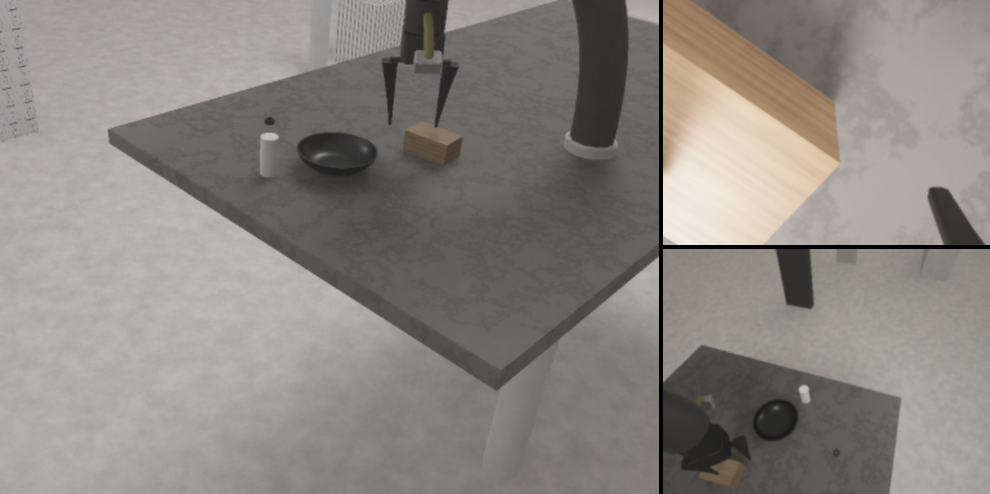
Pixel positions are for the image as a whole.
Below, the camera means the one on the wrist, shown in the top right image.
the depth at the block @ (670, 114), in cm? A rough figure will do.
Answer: Approximately 15 centimeters.
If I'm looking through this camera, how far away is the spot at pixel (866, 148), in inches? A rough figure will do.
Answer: Approximately 8 inches.
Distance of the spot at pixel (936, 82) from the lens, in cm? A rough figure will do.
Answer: Approximately 19 centimeters.
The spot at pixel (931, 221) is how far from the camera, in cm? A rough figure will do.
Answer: Approximately 22 centimeters.
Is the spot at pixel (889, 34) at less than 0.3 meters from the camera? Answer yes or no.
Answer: Yes.
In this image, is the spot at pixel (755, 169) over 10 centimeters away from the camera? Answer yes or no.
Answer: Yes.
